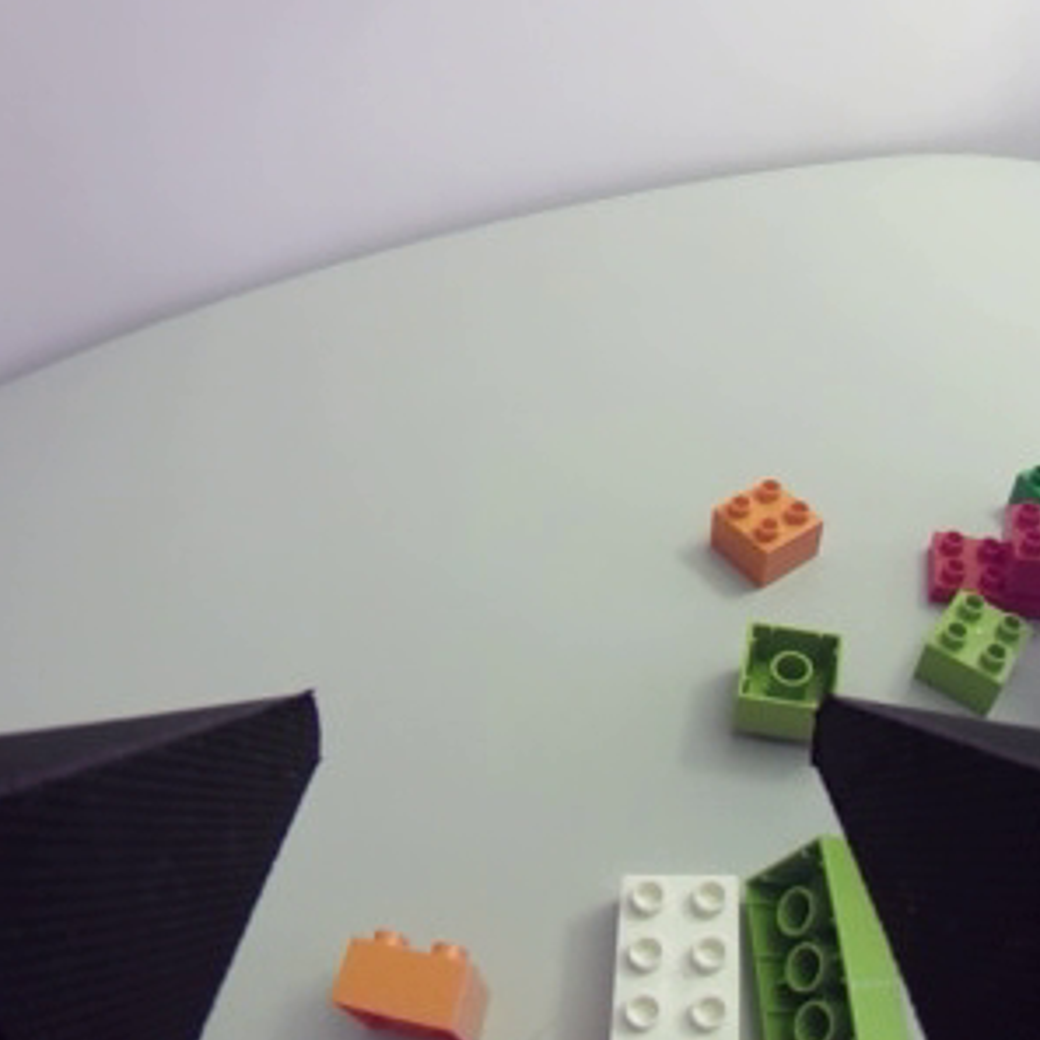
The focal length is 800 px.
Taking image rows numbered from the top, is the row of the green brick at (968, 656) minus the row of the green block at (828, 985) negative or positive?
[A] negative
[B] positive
[A]
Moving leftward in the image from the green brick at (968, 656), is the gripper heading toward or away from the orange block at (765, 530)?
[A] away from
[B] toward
[B]
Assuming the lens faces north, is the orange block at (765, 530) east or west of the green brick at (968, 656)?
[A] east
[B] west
[B]
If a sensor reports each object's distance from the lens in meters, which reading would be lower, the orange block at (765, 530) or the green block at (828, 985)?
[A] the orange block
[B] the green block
[B]
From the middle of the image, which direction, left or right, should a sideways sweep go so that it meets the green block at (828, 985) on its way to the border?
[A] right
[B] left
[A]
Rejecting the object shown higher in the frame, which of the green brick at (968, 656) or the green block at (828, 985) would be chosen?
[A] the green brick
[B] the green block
[B]
